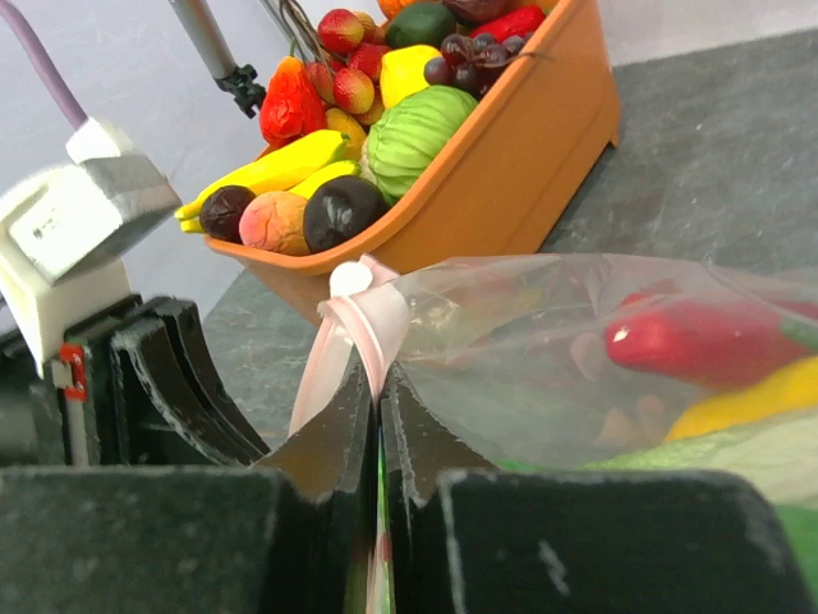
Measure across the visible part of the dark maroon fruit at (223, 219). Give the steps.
Real size ≈ 4.6 cm
Opposite edges: (218, 239), (233, 186)
Apparent size = √((233 − 218)² + (239 − 186)²) = 55 px
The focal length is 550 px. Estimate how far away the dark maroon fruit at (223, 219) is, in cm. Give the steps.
Distance from the camera = focal length × real size / apparent size = 550 × 4.6 / 55 = 46.0 cm
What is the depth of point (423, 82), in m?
0.45
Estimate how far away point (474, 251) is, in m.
0.41
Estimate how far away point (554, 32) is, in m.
0.40
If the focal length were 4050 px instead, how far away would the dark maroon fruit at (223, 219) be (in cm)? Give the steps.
Distance from the camera = focal length × real size / apparent size = 4050 × 4.6 / 55 = 338.7 cm
